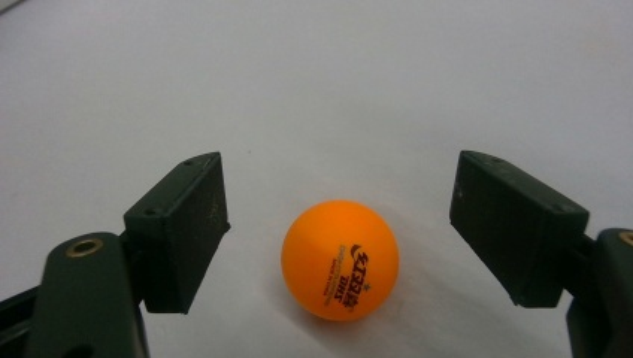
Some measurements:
[INFO] the orange ball @ (339, 251) z distance from camera: 94 millimeters
[INFO] the orange ball @ (339, 251) span across: 37 millimeters
